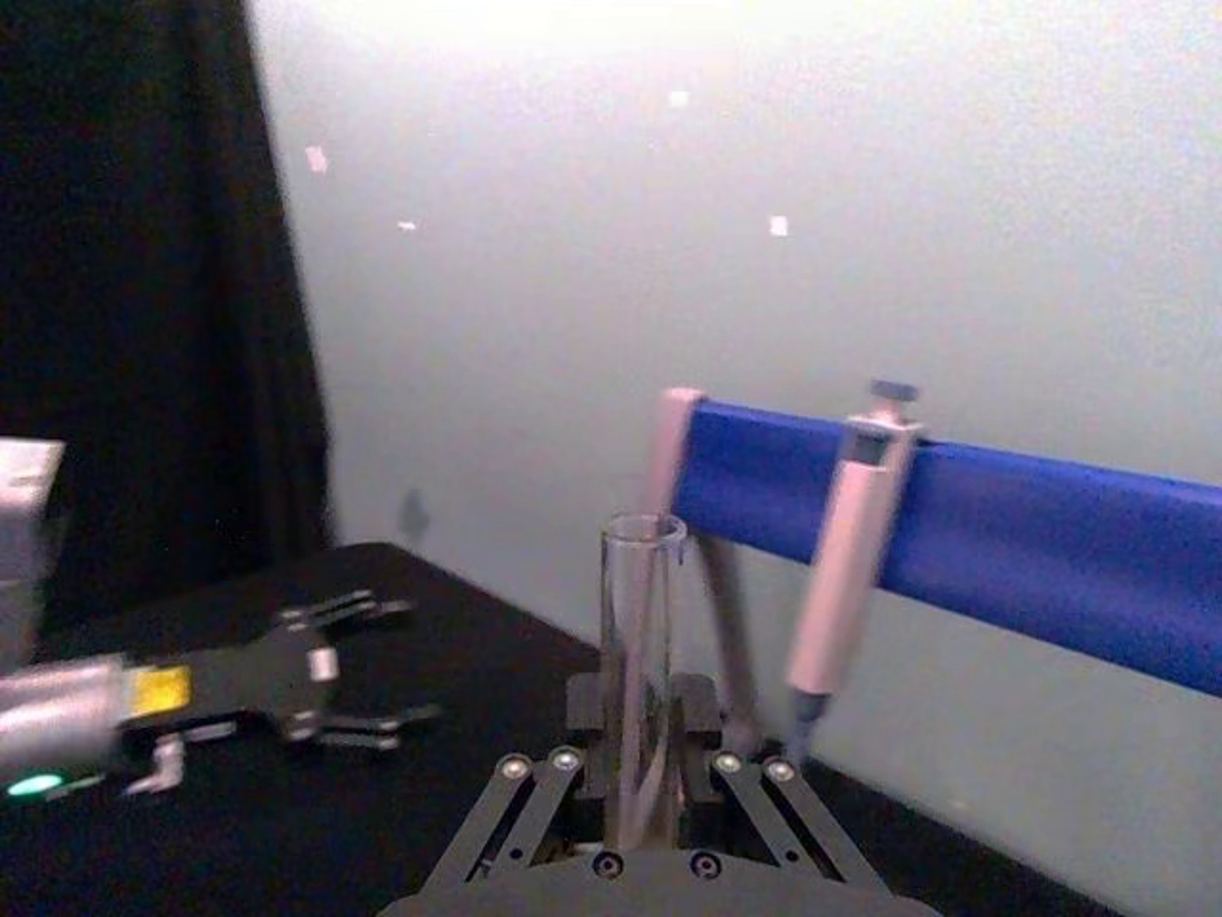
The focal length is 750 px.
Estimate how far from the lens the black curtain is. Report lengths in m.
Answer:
0.869
